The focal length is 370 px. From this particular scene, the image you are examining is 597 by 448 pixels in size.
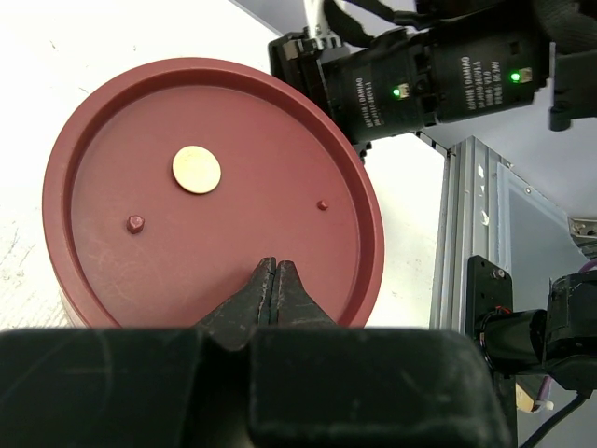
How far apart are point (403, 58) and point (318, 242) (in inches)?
4.53

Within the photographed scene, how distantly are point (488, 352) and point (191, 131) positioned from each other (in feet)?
1.215

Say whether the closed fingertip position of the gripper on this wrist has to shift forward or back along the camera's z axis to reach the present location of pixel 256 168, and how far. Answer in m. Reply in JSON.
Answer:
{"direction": "forward", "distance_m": 0.023}

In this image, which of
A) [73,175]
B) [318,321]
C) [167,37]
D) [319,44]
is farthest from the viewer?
[167,37]

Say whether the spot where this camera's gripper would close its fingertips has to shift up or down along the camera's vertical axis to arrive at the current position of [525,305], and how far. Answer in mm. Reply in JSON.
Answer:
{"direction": "down", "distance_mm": 83}

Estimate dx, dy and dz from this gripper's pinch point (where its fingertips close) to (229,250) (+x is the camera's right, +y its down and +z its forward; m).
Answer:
(-0.020, -0.007, 0.003)

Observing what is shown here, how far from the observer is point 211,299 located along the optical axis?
14.1cm

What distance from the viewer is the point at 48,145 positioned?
252 millimetres

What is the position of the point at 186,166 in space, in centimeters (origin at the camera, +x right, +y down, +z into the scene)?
(-4.4, -2.5, 15.1)

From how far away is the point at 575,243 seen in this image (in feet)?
1.912

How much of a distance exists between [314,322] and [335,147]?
131 mm

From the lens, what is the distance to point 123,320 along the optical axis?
12.1 cm

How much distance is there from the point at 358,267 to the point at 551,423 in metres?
0.283

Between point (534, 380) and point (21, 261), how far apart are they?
1.693 ft

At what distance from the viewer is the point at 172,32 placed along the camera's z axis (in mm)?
335

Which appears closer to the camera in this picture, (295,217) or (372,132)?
(295,217)

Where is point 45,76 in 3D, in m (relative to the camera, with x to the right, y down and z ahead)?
(-0.181, -0.111, 0.266)

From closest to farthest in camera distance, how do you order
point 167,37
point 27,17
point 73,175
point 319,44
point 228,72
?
1. point 73,175
2. point 228,72
3. point 319,44
4. point 27,17
5. point 167,37

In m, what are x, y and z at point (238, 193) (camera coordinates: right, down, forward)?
(-0.024, -0.015, 0.163)

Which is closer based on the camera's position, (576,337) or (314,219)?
(314,219)

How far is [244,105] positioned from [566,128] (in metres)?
0.163

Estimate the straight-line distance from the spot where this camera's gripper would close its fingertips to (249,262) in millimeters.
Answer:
14

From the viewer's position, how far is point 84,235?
0.410 ft

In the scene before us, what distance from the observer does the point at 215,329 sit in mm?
79

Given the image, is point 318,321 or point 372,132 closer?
point 318,321

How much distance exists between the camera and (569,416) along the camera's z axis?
0.431 meters

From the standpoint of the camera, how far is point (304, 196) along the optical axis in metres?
0.182
